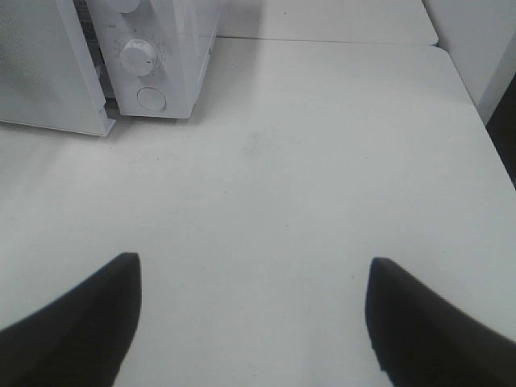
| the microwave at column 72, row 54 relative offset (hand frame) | 20.1 cm left, 3.9 cm up, 38.2 cm forward. |
